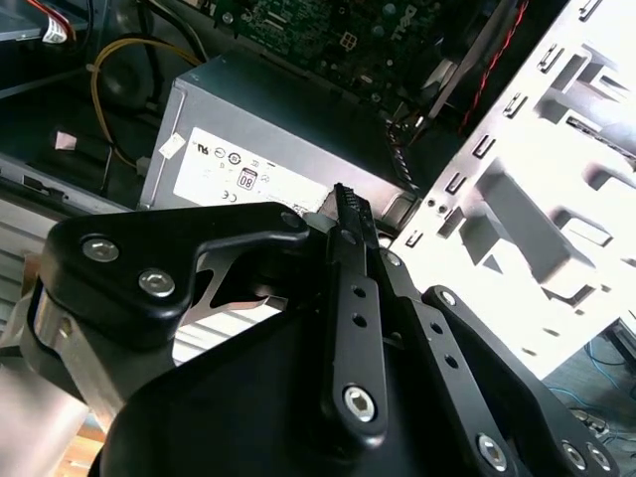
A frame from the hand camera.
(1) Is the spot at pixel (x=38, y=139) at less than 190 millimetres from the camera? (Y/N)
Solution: N
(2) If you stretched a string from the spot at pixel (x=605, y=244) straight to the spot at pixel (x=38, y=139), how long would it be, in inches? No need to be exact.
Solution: 19 inches
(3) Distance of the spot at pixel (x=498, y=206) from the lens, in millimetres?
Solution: 357 millimetres
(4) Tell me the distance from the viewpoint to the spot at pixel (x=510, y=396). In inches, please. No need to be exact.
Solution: 4 inches
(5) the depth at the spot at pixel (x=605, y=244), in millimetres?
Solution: 393 millimetres
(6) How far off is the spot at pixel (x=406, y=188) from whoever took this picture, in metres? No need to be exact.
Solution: 0.22 metres
